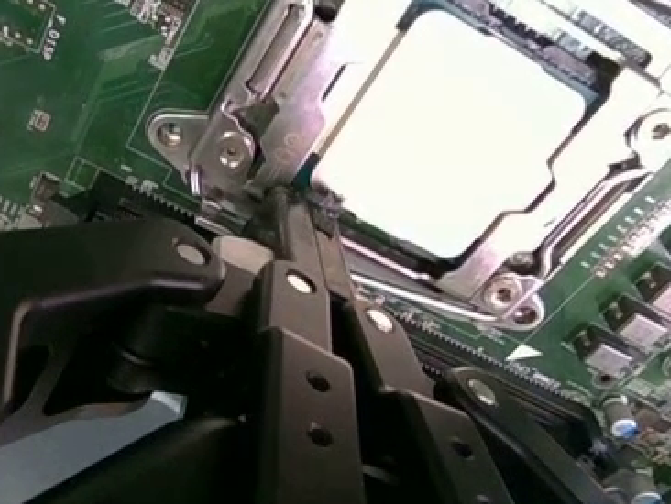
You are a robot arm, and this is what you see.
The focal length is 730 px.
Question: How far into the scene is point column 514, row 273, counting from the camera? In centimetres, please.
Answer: The camera is 16.8 cm from point column 514, row 273.

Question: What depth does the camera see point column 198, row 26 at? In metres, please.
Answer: Its depth is about 0.139 m.

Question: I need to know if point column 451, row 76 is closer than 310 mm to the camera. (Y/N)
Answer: Y

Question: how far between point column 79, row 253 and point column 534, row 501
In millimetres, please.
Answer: It's about 72 mm.

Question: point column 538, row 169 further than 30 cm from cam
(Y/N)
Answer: N

